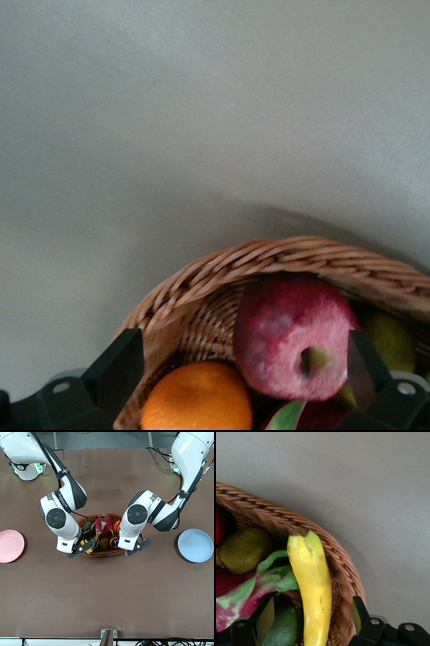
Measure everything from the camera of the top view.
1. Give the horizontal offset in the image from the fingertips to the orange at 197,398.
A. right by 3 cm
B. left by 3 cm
B
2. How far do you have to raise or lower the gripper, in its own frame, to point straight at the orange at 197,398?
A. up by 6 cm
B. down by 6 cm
B
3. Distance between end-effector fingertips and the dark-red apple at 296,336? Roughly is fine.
3 cm
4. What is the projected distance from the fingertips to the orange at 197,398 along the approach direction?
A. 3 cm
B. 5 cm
B
